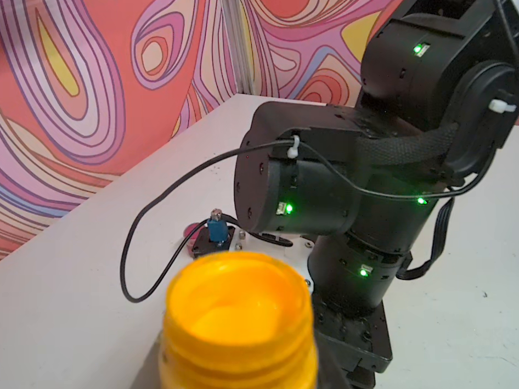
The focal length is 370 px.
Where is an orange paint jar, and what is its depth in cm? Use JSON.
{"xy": [240, 363], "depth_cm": 6.3}
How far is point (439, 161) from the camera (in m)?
0.205
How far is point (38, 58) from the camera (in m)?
0.627
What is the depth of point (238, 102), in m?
0.951
